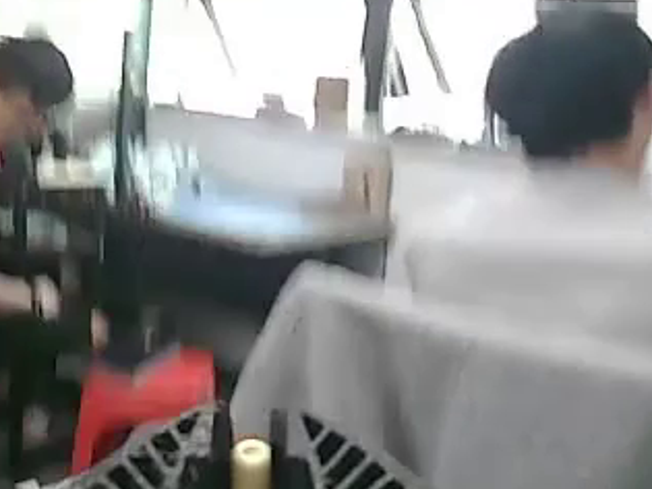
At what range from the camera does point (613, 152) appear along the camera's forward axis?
1.034 metres

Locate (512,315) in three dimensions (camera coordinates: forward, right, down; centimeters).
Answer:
(93.8, 18.5, 7.1)

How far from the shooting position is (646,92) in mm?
1037

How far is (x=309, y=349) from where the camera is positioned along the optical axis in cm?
82.9

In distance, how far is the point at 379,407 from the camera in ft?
2.657

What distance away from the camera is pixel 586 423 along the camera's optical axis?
724 mm

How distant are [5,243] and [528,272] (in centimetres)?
175.4

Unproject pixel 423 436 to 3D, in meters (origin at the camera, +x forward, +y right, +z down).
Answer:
(0.789, 0.082, 0.161)

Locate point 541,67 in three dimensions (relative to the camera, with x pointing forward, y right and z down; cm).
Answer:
(103.9, 23.6, -19.4)

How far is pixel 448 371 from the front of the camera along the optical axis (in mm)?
775

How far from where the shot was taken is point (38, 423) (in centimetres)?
228.5

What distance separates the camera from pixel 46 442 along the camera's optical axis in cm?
229.1

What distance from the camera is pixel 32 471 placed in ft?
7.544

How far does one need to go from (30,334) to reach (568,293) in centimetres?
152.7
